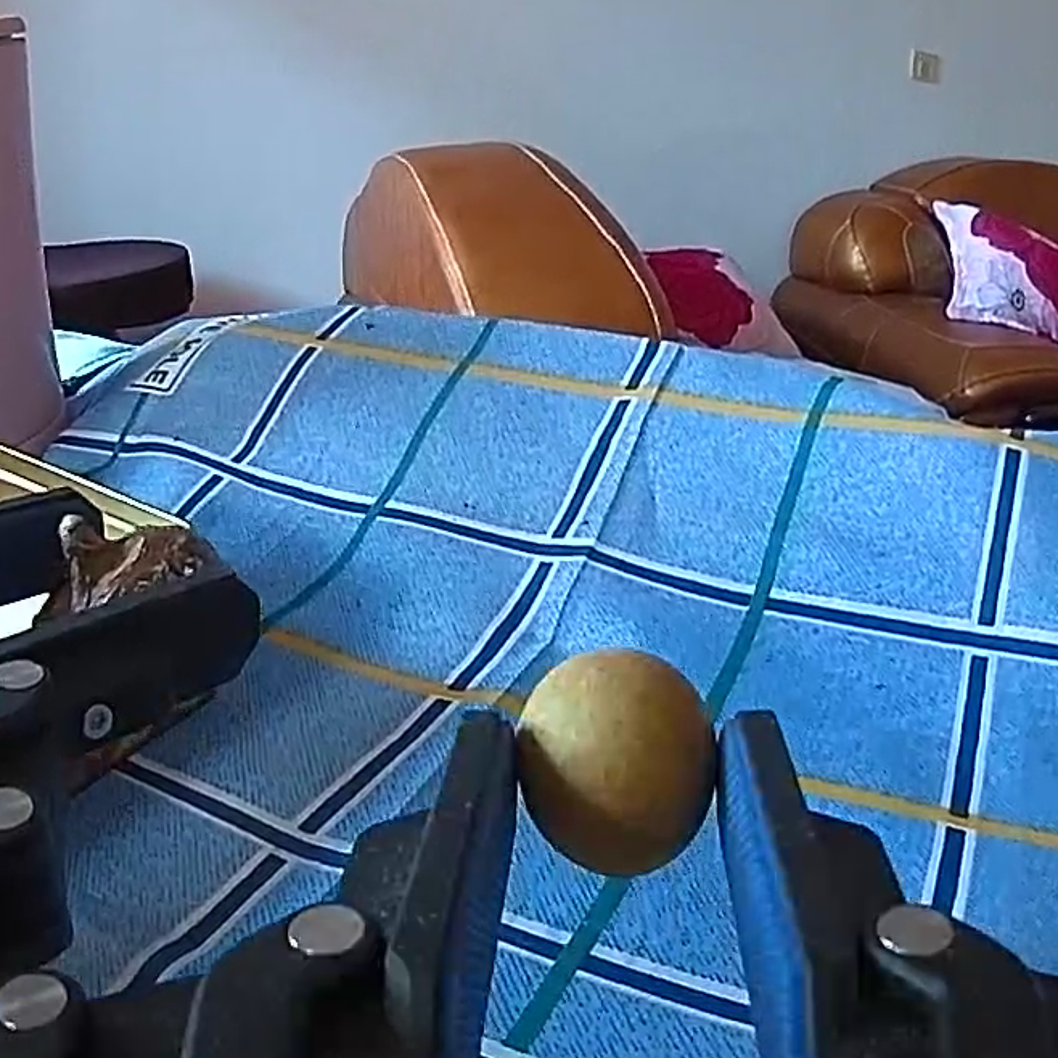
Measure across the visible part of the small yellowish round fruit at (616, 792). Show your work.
Real span: about 2.8 cm
Opposite edges: (616, 650), (616, 875)
Apparent span = 875 - 650 = 225 px
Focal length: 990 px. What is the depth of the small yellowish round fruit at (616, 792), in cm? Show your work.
Depth = focal length * real span / apparent span = 990 * 2.8 / 225 = 12.3 cm
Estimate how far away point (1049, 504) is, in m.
0.321
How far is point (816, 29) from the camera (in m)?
2.494
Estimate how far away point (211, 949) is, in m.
0.193
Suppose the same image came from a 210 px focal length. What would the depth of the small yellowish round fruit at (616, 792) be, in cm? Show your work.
Depth = focal length * real span / apparent span = 210 * 2.8 / 225 = 2.6 cm
